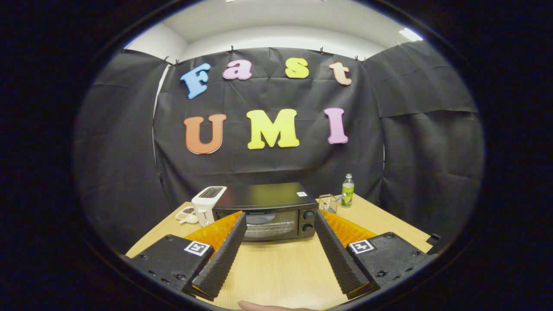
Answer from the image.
Query: What is the distance between the camera and pixel [283, 198]? Roughly is fine.
Result: ~0.46 m
Query: How distant is pixel [283, 198] from pixel [218, 105]? Roughly is fine.
Result: ~0.86 m
Query: Between pixel [194, 147] and pixel [351, 133], which is at greater depth?
Result: pixel [351, 133]
Query: From where this photo was taken, how far away is pixel [317, 161]? Roughly is fine.
Result: ~0.93 m
